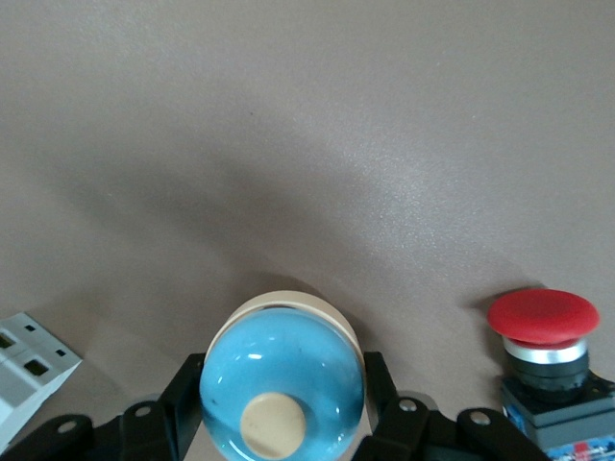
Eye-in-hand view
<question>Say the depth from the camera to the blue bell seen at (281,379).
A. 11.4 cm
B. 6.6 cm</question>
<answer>A</answer>
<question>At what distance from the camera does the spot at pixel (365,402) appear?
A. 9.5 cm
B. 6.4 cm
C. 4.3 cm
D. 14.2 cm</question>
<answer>D</answer>
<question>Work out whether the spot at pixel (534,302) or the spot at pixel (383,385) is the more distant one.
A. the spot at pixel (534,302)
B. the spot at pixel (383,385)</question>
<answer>A</answer>
